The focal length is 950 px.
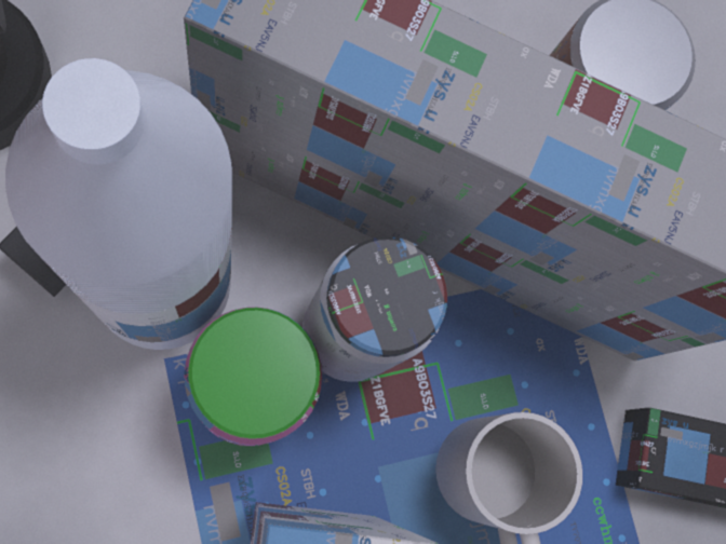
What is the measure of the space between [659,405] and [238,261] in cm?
28.8

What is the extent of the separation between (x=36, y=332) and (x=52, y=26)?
0.667ft

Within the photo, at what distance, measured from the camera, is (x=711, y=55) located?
0.679m

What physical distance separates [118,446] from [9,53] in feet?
0.821

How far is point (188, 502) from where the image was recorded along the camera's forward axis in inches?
22.58

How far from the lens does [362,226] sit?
60.4cm

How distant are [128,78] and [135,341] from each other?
289 mm

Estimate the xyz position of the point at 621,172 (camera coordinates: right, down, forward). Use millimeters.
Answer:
(116, -45, 433)

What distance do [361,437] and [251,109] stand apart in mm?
222

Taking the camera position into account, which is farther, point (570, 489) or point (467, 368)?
point (467, 368)

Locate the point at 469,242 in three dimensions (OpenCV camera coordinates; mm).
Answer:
(60, -17, 544)

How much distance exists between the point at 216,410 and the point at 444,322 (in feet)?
0.627

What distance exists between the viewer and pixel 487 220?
1.633 feet

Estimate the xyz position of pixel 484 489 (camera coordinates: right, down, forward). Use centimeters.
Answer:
(7.6, 13.5, 59.6)

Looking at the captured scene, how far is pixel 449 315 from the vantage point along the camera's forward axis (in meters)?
0.618

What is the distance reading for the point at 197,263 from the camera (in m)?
0.385

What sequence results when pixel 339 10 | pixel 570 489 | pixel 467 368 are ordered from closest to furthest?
pixel 339 10 < pixel 570 489 < pixel 467 368

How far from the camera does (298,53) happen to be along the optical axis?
423mm

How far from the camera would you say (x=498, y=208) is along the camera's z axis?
0.475 meters

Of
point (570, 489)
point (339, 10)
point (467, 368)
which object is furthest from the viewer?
point (467, 368)

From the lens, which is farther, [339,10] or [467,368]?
[467,368]

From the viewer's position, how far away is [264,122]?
502 mm

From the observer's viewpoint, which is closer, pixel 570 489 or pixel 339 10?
pixel 339 10
